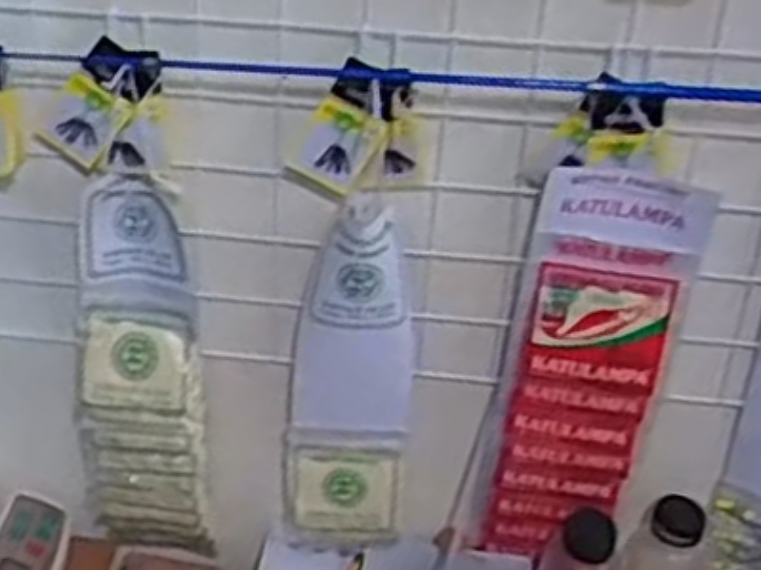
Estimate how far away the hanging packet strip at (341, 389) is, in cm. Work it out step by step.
Opposite edges: (370, 193), (336, 543)
Real size ~ 27.5 cm
Apparent size = sqrt((370 - 336)**2 + (543 - 193)**2) = 352 px
Focal length ~ 1260 px
Distance from the camera = focal length * real size / apparent size = 1260 * 27.5 / 352 = 98.4 cm
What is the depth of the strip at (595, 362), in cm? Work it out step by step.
Opposite edges: (623, 169), (535, 555)
Real size ~ 29.9 cm
Apparent size = sqrt((623 - 535)**2 + (555 - 169)**2) = 396 px
Distance from the camera = focal length * real size / apparent size = 1260 * 29.9 / 396 = 95.1 cm
